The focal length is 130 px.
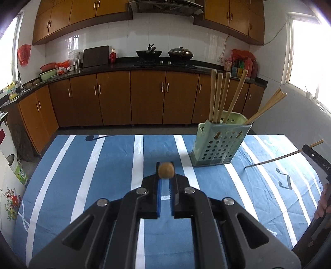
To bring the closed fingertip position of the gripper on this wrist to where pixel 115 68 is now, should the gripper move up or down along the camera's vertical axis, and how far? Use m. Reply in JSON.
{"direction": "up", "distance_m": 0.729}

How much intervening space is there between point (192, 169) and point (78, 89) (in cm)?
150.9

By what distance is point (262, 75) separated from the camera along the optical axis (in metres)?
1.420

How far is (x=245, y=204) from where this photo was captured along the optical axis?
233mm

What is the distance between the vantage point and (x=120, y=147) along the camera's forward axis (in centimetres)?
37.4

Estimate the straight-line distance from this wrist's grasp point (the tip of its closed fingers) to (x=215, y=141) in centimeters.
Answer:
19.8

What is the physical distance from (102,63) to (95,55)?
0.189m

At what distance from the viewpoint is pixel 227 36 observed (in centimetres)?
142.5

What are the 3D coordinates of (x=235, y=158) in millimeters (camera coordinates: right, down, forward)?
(232, 77, 372)

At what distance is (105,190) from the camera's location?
0.818 feet

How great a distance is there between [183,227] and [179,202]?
0.190 metres

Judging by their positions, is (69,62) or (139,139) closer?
(139,139)

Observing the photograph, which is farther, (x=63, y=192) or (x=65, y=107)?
(x=65, y=107)

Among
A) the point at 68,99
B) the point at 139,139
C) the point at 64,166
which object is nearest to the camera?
the point at 64,166

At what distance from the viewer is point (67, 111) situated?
128.3 cm

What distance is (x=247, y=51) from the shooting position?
4.777 ft

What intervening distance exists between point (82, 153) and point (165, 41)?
1814 millimetres

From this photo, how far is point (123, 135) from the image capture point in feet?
1.377

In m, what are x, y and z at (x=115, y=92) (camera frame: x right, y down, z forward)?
(-0.552, -0.473, 1.279)

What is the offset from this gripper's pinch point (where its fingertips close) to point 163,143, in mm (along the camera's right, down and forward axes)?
(-6, -6, 274)

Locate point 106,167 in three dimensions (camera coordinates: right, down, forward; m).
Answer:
(-0.156, 0.086, 0.306)

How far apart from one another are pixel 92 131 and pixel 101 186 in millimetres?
1458

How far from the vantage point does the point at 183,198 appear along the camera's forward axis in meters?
0.076

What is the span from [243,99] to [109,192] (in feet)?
6.159

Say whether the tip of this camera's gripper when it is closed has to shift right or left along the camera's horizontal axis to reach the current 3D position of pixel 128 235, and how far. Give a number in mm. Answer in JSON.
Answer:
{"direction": "left", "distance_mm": 17}

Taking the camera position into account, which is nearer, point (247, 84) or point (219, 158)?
point (219, 158)

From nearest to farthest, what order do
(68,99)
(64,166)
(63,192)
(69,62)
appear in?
(63,192)
(64,166)
(68,99)
(69,62)
